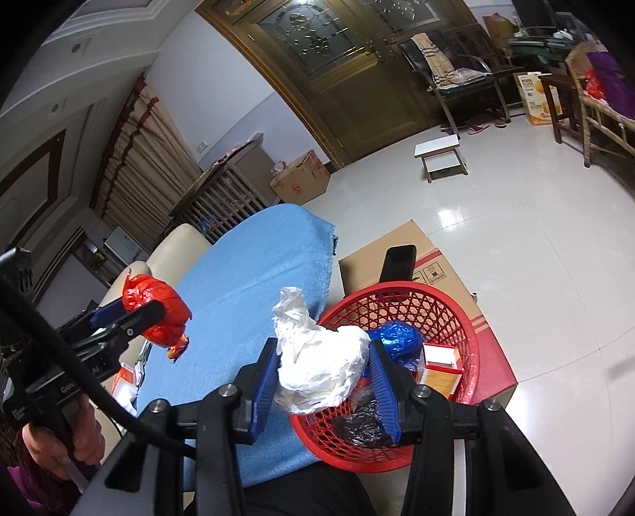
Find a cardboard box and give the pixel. (429, 261)
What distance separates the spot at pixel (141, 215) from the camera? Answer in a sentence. From the lens, the spot at pixel (141, 215) is about 3.135 m away.
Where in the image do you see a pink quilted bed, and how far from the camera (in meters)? I'd need a view that shows the pink quilted bed, and this one doesn't.
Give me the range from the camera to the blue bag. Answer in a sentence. As far as I can tell, the blue bag is 0.313 m from the camera.
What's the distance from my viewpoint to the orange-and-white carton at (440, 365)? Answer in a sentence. The range from the camera to the orange-and-white carton at (440, 365) is 0.244 m.
